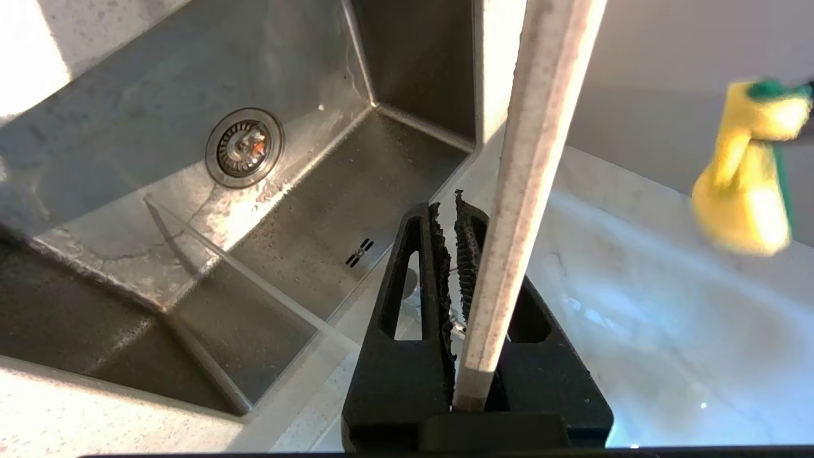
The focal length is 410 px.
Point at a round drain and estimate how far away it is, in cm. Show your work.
Position in the image: (244, 145)
Edges: (213, 177), (274, 117)
Apparent span = √((274 − 213)² + (177 − 117)²) = 86 px
Physical span ≈ 11.6 cm
Distance from the camera = focal length × physical span ÷ apparent span = 410 × 11.6 ÷ 86 = 55.3 cm
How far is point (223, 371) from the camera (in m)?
0.519
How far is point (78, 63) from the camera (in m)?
0.192
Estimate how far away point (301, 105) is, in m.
0.595
